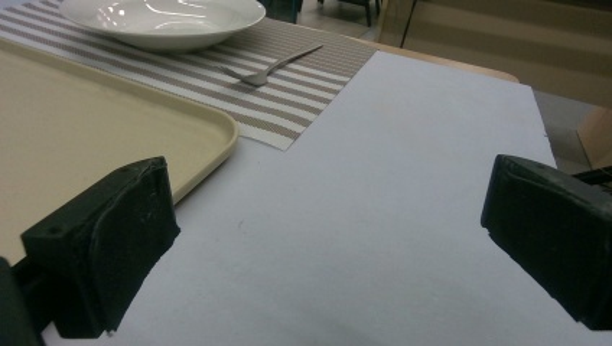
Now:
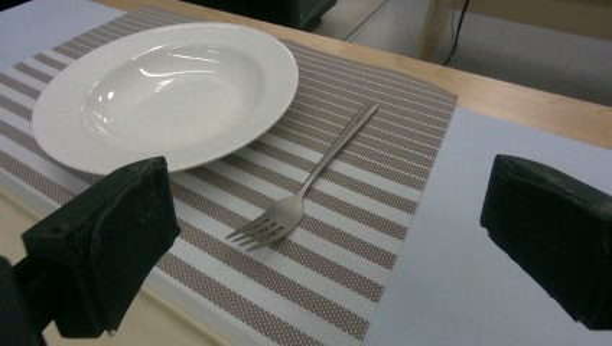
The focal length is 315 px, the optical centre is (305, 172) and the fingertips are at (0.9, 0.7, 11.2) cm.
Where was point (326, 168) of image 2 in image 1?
[282, 65]
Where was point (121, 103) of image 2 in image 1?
[129, 22]
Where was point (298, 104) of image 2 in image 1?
[260, 39]
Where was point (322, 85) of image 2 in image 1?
[280, 33]
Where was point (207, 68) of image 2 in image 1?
[199, 13]
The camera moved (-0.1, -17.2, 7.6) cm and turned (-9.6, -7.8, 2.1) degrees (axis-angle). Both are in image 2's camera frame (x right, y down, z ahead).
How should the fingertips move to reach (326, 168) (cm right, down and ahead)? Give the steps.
Same point in image 1: (282, 65)
Lens distortion: small
Corrected for the turn = (282, 65) rotated by (9.6, 7.8, -2.1) degrees = (320, 2)
Shift in y = 2 - 168 = -166 px
Pixels from centre = 2 - 172 = -170 px
Depth = (focal length × move down - pixels from centre × move ahead) / shift = (315 × (-17.2) - (-170) × 7.6) / (-166) = (-5418 - (-1292)) / (-166) = -4126 / (-166) = 24.9 cm
Right of the camera = (x - centre x) × depth / focal length = (326 - 305) × 24.9 / 315 = 1.7 cm
Down from the camera = (y - centre y) × depth / focal length = (168 - 172) × 24.9 / 315 = -0.3 cm
Offset = (right, down, depth) - fingertips = (1.7, -0.3, 24.9) - (0.9, 0.7, 11.2) = (0.8, -1.0, 13.7) cm
Between the fingers? no
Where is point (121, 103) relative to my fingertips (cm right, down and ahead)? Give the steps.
Same point in image 1: (129, 22)
Lens distortion: small
Corrected for the turn = (129, 22) rotated by (9.6, 7.8, -2.1) degrees = (162, -29)
Shift in y = -29 - 103 = -132 px
Pixels from centre = -29 - 172 = -201 px
Depth = (focal length × move down - pixels from centre × move ahead) / shift = (315 × (-17.2) - (-201) × 7.6) / (-132) = (-5418 - (-1527.6)) / (-132) = -3890.4 / (-132) = 29.5 cm
Right of the camera ≈ -17.4 cm
Down from the camera ≈ -6.6 cm
Offset = (right, down, depth) - fingertips = (-17.4, -6.6, 29.5) - (0.9, 0.7, 11.2) = (-18.3, -7.3, 18.3) cm
Between the fingers? no
